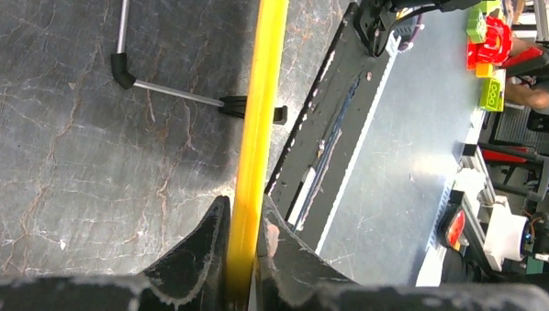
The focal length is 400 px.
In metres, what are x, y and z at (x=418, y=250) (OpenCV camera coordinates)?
(0.260, 0.174, 0.741)

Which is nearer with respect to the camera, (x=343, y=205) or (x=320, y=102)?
(x=320, y=102)

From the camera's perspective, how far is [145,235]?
0.30 m

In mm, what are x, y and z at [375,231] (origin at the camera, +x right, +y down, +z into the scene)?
(148, 113, 601)

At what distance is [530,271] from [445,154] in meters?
0.47

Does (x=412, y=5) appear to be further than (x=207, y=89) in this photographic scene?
Yes

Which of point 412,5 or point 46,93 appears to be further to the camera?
point 412,5

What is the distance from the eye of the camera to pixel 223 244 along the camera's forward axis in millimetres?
100

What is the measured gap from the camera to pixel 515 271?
103.4 centimetres

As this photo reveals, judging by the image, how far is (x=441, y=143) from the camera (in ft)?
2.55

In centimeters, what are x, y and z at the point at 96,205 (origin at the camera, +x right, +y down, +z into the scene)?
(-12.6, 3.5, 27.2)

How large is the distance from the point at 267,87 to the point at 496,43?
93.2 centimetres

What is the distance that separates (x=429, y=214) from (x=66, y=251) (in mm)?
662

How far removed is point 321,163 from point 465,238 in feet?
2.01

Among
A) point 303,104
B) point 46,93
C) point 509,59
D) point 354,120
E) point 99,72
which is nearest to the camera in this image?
point 46,93

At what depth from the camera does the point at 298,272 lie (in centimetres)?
8.2

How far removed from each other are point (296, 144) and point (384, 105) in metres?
0.21

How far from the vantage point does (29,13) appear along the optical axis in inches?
8.95

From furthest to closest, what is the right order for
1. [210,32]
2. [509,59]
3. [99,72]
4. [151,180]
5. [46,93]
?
1. [509,59]
2. [210,32]
3. [151,180]
4. [99,72]
5. [46,93]

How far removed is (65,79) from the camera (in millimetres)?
247

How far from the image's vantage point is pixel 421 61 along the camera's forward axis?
67.0cm

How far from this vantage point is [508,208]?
1056 millimetres

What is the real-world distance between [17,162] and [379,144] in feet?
1.54
